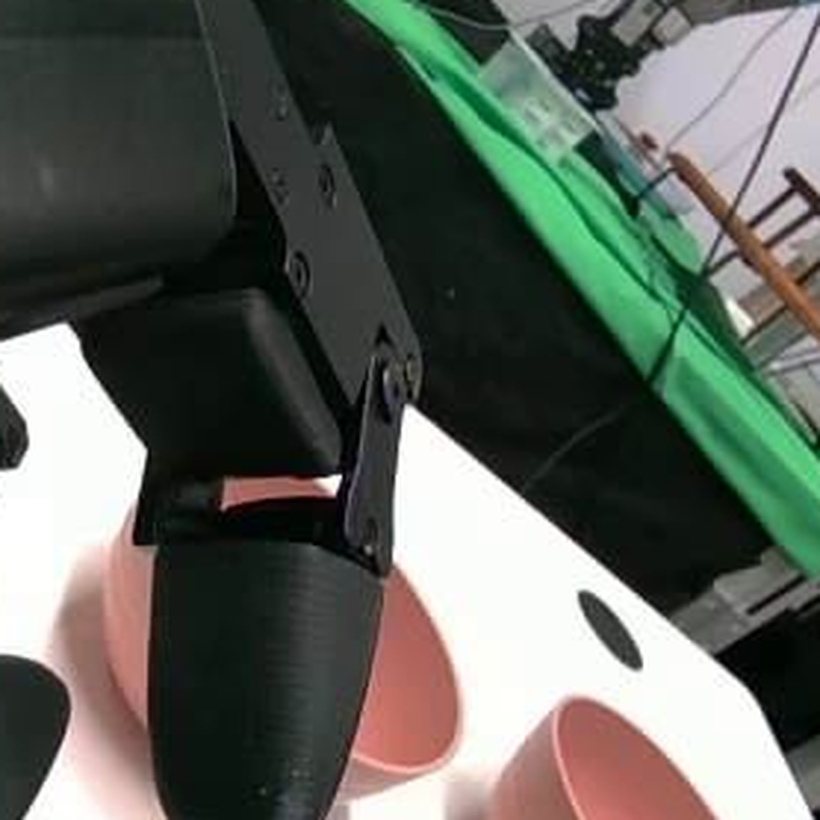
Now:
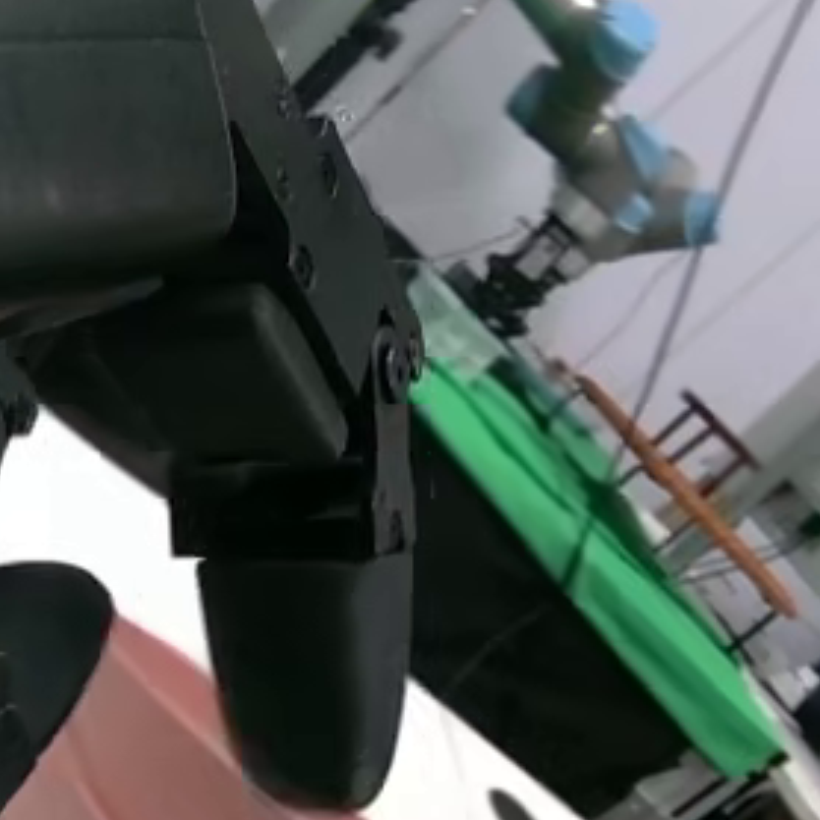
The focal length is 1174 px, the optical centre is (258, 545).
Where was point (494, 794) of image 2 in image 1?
[582, 596]
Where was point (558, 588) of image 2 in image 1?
[646, 382]
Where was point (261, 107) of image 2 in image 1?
on the gripper
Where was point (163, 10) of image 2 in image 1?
on the gripper
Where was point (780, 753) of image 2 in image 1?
out of view
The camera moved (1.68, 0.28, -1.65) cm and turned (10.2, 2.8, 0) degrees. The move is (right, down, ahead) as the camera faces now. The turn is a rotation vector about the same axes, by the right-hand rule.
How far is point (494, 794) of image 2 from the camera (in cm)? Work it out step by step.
In image 1: (582, 596)
Lens distortion: small
With the camera's turn undone = (582, 596) rotated by (-10.2, -2.8, 0) degrees = (528, 807)
Parallax in x = 528 - 494 = 34 px
Pixels from centre = 528 - 258 = 270 px
Depth = (focal length * move right - pixels from centre * move ahead) / parallax = (1174 * 1.68 - 270 * (-1.65)) / 34 = (1972.32 - (-445.5)) / 34 = 2417.82 / 34 = 71.1 cm
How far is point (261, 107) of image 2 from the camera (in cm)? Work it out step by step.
In image 1: it moves with the camera, so can't triangulate
Depth by eye: about 11.3 cm
